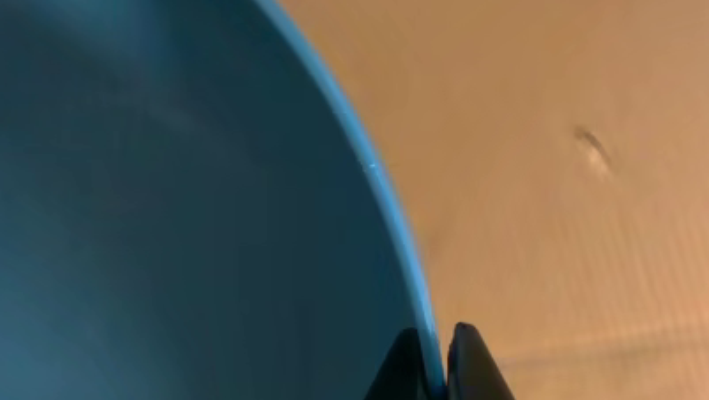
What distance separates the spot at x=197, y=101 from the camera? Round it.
13 cm
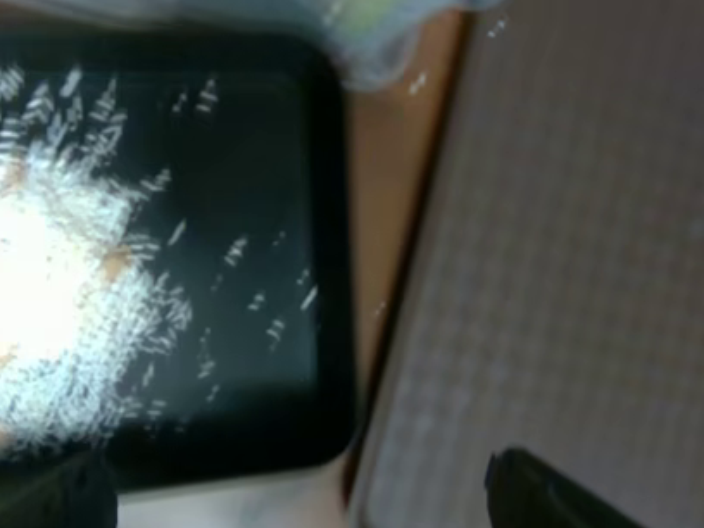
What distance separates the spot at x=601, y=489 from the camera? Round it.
33 cm
